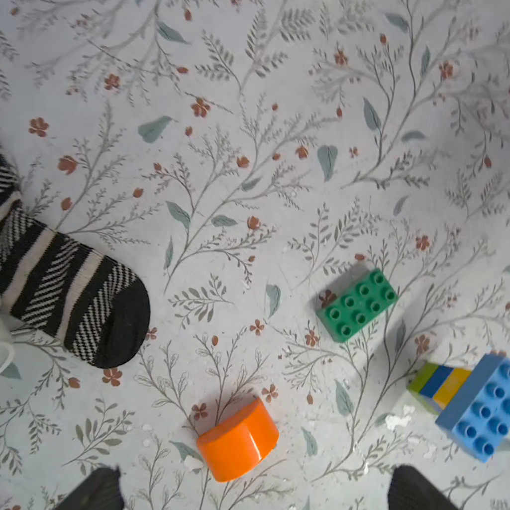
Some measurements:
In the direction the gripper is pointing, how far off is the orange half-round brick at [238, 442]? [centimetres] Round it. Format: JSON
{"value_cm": 12}
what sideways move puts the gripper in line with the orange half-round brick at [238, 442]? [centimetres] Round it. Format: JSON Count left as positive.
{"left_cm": 2}
